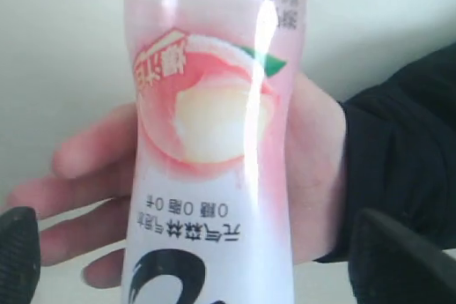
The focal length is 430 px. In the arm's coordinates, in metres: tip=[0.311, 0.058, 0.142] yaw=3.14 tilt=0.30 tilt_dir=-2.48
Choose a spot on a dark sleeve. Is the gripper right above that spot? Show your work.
Dark sleeve: pixel (415, 153)
Going straight down, the gripper lands at: (199, 241)
Offset right in the image ≈ 0.111 m
Offset up in the image ≈ 0.008 m
Image right, in the arm's axes = (cos(yaw), sin(yaw)) = (cos(3.14), sin(3.14)) = (-1.000, 0.002)
Image up, in the arm's axes = (-sin(yaw), cos(yaw)) = (-0.002, -1.000)
Move = offset right × image right + offset up × image up = 0.111 × (-1.000, 0.002) + 0.008 × (-0.002, -1.000) = (-0.111, -0.008) m
Goal = tip + move = (0.311, 0.058) + (-0.111, -0.008) = (0.200, 0.050) m
Distance to move = √((-0.111)² + (-0.008)²) = 0.111 m
Lined up (within 0.02 m)? 0.111 ≥ 0.02, so no
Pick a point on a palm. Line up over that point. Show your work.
Palm: pixel (91, 163)
Going straight down, the gripper lands at: (199, 241)
Offset right in the image ≈ -0.028 m
Offset up in the image ≈ 0.009 m
Image right, in the arm's axes = (cos(yaw), sin(yaw)) = (cos(3.14), sin(3.14)) = (-1.000, 0.002)
Image up, in the arm's axes = (-sin(yaw), cos(yaw)) = (-0.002, -1.000)
Move = offset right × image right + offset up × image up = -0.028 × (-1.000, 0.002) + 0.009 × (-0.002, -1.000) = (0.028, -0.009) m
Goal = tip + move = (0.311, 0.058) + (0.028, -0.009) = (0.339, 0.049) m
Distance to move = √(0.028² + (-0.009)²) = 0.029 m
Lined up to begin with (within 0.02 m)? 0.029 ≥ 0.02, so no
